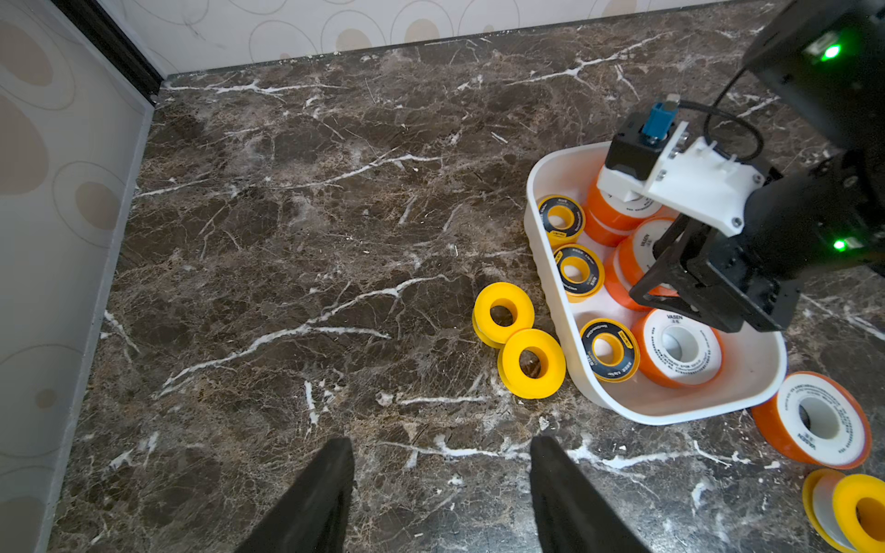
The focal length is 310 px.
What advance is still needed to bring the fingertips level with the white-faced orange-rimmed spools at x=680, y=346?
That'd be 17.0 centimeters.
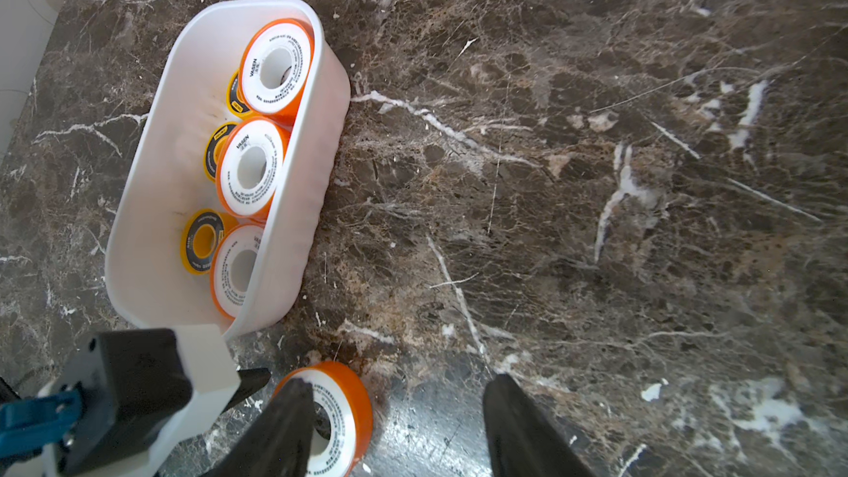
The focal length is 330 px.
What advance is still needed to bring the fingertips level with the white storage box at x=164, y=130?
That'd be 21.9 centimeters.
